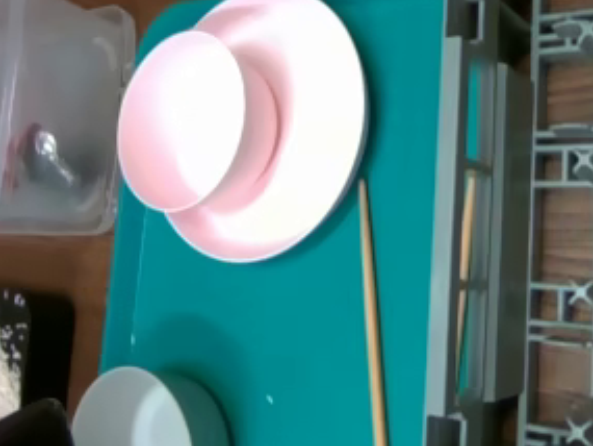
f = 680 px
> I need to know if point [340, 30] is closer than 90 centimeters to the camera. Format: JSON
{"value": true}
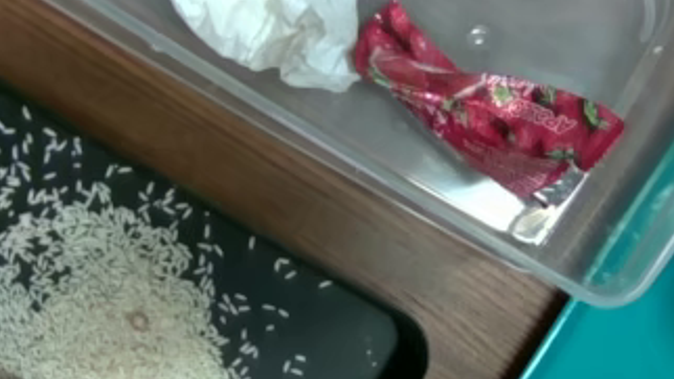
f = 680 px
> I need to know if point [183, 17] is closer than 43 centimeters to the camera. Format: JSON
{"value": true}
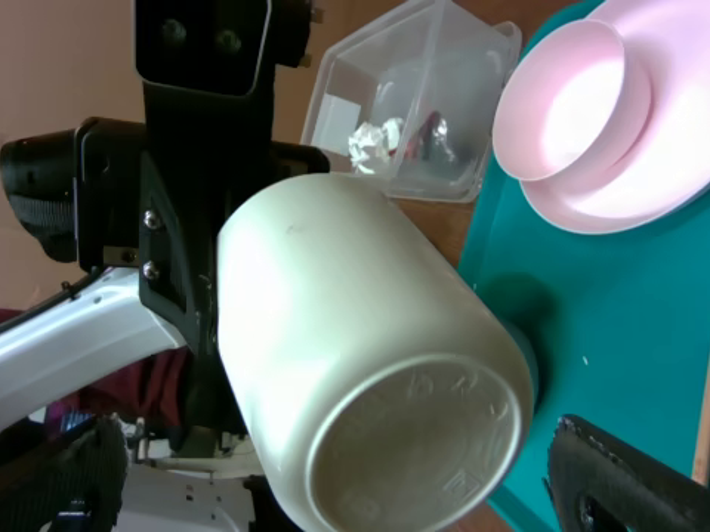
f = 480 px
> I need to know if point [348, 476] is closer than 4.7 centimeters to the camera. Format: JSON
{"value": false}
